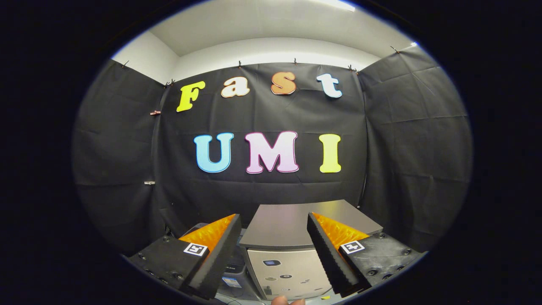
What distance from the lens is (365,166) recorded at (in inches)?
35.01

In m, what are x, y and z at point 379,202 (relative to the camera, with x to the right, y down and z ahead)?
(0.757, 0.369, 0.743)

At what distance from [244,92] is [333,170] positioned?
2.982ft

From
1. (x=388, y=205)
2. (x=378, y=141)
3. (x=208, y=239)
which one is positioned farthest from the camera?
(x=378, y=141)

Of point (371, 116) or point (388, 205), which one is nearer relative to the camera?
point (388, 205)

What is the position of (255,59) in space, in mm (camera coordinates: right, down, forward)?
(-174, -1012, 928)

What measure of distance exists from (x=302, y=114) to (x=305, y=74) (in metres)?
0.429

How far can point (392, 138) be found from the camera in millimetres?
662

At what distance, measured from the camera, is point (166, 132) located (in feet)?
2.985

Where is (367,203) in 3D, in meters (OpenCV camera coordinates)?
(0.716, 0.405, 0.842)

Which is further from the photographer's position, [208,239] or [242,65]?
[242,65]

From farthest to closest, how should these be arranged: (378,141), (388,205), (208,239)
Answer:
(378,141) → (388,205) → (208,239)

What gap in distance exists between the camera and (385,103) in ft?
2.216

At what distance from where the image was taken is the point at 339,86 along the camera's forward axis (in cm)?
90.3

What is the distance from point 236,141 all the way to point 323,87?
2.637 feet

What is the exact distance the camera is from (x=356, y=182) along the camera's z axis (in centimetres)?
88.6

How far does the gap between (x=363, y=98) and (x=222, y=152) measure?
121.5cm

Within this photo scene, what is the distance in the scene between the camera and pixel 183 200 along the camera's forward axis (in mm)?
900

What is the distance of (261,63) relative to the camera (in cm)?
92.3

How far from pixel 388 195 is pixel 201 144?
1.397m

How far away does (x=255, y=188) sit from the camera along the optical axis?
88.7cm

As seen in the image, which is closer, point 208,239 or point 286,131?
point 208,239

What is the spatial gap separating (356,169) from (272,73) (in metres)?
1.062
